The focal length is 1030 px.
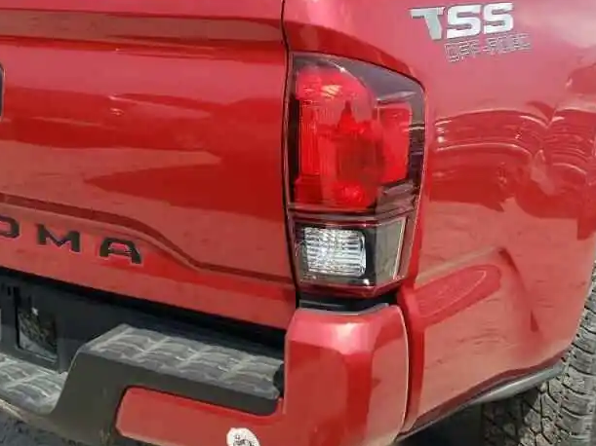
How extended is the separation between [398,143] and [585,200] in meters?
0.78

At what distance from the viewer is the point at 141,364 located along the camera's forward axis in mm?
2173

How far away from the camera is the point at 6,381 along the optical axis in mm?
2482

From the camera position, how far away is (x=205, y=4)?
2.02 m

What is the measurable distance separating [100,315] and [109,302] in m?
0.04

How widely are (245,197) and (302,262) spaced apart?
6.9 inches

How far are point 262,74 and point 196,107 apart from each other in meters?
0.17

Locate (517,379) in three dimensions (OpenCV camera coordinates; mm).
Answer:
(515, 366, 2451)

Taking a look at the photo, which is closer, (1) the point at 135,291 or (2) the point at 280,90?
(2) the point at 280,90

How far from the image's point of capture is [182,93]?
6.86 feet

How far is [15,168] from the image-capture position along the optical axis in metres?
2.41

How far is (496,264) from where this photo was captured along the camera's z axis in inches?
89.8

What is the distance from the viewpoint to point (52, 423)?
236 centimetres

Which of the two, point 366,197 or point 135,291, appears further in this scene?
point 135,291

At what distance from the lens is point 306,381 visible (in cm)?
197

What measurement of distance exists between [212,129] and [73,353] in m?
0.77

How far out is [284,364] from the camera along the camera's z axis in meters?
2.05

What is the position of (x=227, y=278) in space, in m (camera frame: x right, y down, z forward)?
(-0.15, 0.11, 2.15)

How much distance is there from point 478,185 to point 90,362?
909 mm

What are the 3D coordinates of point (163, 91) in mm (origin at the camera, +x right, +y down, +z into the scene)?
(-278, -273, 2118)
